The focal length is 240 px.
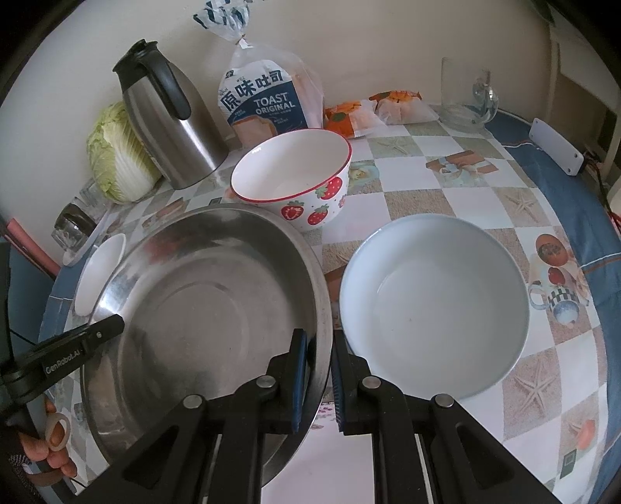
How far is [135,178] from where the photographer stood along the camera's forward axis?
0.328 metres

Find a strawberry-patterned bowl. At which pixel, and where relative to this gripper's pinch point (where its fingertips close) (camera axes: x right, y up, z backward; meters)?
(295, 178), offset (-0.022, 0.141, -0.120)

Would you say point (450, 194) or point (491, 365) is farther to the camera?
point (450, 194)

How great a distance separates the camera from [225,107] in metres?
0.253

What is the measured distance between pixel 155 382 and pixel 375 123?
0.397 m

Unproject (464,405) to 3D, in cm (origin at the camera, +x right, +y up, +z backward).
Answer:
(10.4, -9.1, -12.2)

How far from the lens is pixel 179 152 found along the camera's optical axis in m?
0.300

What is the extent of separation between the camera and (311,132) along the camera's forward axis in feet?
0.717

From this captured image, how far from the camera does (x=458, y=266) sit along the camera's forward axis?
0.143m

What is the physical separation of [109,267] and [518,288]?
43.3 centimetres

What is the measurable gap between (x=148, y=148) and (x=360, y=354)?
418mm

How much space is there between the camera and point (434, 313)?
5.78 inches

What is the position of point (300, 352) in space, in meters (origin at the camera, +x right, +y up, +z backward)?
(-0.006, -0.035, -0.102)

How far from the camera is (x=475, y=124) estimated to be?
0.843 feet

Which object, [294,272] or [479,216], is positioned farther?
[479,216]

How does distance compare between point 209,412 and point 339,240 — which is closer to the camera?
point 209,412

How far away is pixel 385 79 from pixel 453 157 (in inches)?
9.04

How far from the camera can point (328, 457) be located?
0.401 feet

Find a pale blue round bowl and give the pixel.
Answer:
(435,302)
